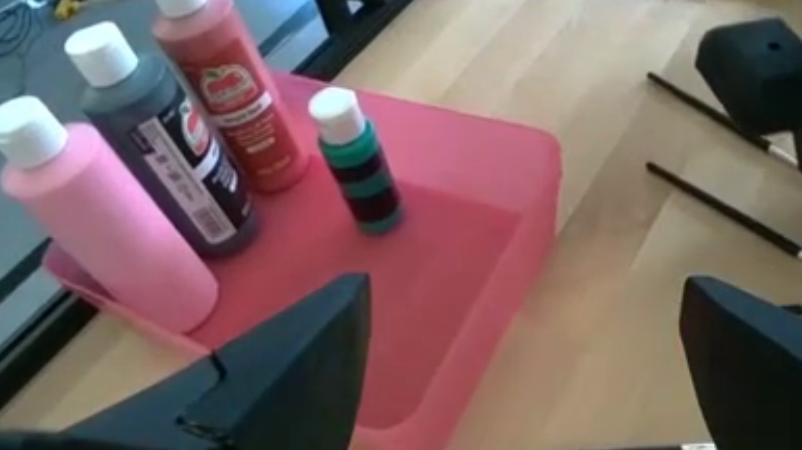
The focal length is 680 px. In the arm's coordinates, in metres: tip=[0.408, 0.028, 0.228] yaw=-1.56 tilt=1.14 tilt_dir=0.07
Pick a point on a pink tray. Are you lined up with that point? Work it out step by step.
Pink tray: pixel (467, 230)
Going straight down, the gripper lands: below the image
Offset right in the image ≈ -0.038 m
Offset up in the image ≈ 0.217 m
Image right, in the arm's axes = (cos(yaw), sin(yaw)) = (cos(-1.56), sin(-1.56)) = (0.011, -1.000)
Image up, in the arm's axes = (-sin(yaw), cos(yaw)) = (1.000, 0.011)
Move = offset right × image right + offset up × image up = -0.038 × (0.011, -1.000) + 0.217 × (1.000, 0.011) = (0.217, 0.040) m
Target = tip + move = (0.408, 0.028) + (0.217, 0.040) = (0.625, 0.068) m
Distance to move = √(0.217² + 0.040²) = 0.221 m
Lined up (within 0.02 m)? 0.221 ≥ 0.02, so no
